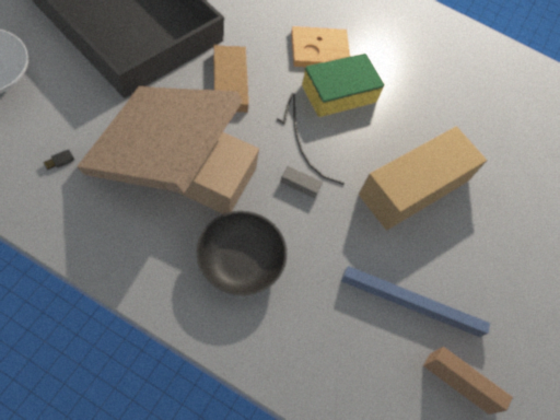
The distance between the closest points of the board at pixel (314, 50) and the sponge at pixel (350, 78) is 0.6 centimetres.
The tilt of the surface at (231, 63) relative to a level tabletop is 0°.
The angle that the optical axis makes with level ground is 63°.
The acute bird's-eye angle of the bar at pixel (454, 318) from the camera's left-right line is 21°.
